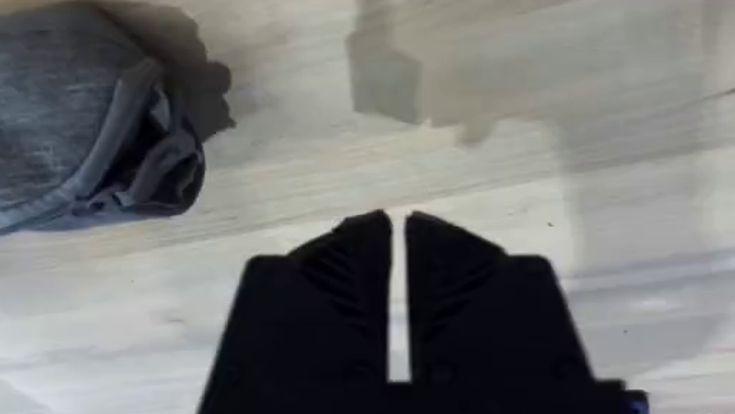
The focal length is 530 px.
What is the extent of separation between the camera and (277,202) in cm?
29.3

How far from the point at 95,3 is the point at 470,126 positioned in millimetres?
167

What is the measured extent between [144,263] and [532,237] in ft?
0.79

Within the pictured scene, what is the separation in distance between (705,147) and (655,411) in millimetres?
289

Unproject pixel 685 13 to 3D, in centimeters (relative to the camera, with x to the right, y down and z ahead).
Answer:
(12.3, -7.5, 19.5)

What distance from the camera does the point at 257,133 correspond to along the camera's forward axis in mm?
259

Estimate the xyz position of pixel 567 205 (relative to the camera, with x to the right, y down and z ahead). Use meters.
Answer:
(0.106, -0.001, 0.274)

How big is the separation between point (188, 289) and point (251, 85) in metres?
0.18

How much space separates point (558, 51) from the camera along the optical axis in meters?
0.21

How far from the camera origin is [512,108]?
23.4 cm

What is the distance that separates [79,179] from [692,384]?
431mm

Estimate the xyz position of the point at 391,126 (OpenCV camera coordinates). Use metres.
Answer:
(0.011, -0.038, 0.248)

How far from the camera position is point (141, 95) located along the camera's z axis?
0.20 metres

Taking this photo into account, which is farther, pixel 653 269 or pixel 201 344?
pixel 201 344

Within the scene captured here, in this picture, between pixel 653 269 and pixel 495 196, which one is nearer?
pixel 495 196

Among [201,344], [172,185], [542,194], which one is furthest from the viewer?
[201,344]

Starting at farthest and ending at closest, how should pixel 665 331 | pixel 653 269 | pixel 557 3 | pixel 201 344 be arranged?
1. pixel 201 344
2. pixel 665 331
3. pixel 653 269
4. pixel 557 3

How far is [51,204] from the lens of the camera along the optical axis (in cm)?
19.7

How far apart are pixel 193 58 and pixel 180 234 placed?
125mm

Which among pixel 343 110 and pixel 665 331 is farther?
pixel 665 331

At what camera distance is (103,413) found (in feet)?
1.73

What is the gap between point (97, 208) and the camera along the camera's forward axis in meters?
0.21

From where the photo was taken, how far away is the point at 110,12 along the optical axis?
22.0 cm
